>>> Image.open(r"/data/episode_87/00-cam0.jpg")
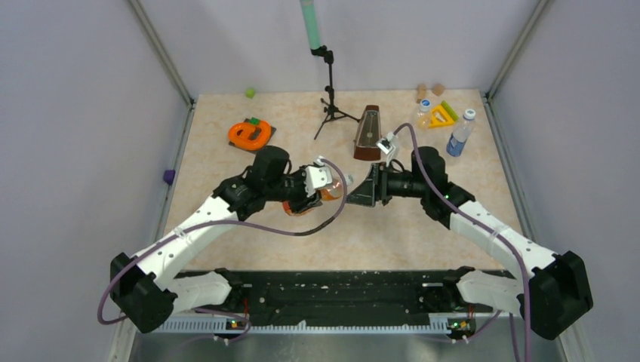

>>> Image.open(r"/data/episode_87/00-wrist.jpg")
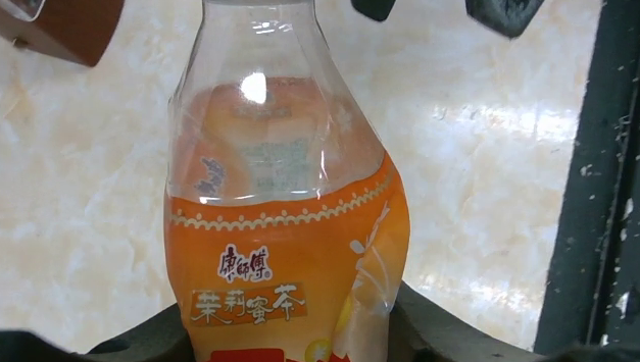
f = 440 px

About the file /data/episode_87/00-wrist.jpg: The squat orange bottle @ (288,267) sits 3.2 inches from the camera.
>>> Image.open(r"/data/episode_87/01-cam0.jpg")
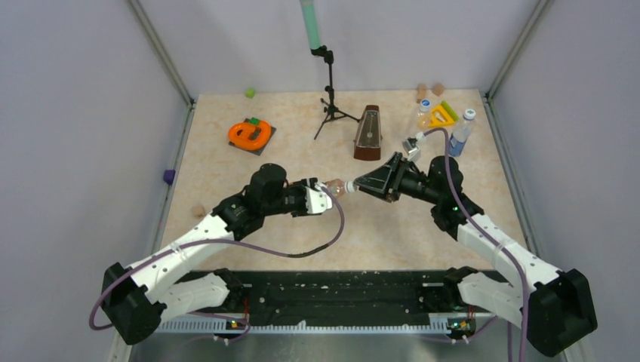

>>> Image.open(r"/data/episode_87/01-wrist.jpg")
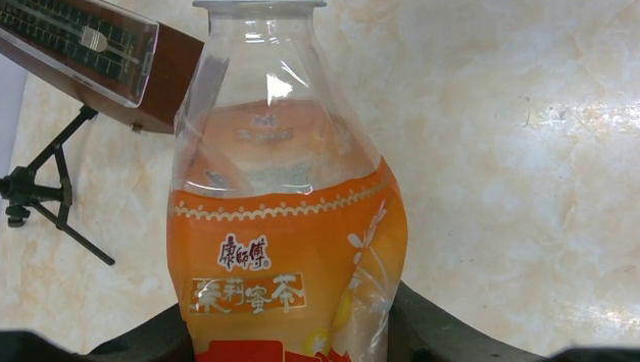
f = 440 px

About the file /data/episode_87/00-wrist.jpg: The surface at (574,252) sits 12.3 inches from the camera.
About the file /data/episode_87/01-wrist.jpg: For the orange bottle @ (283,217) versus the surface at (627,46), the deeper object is the surface at (627,46).
